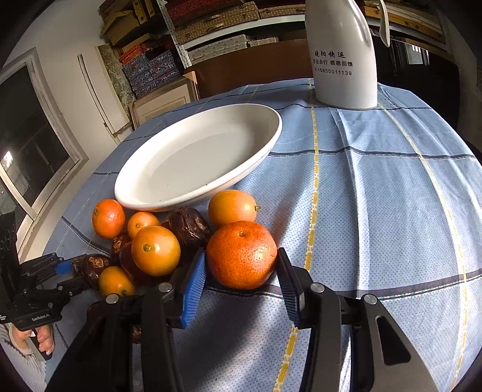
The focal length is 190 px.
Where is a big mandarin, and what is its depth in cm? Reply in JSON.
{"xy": [241, 252], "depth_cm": 10.4}
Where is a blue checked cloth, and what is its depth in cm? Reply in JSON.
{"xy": [370, 199], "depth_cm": 14.1}
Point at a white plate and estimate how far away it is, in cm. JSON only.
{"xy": [205, 153], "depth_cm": 26.4}
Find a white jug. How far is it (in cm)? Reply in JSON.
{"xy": [350, 68], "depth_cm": 20.9}
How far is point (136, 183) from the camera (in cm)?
24.9
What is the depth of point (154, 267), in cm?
10.9
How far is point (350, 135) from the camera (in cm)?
20.8
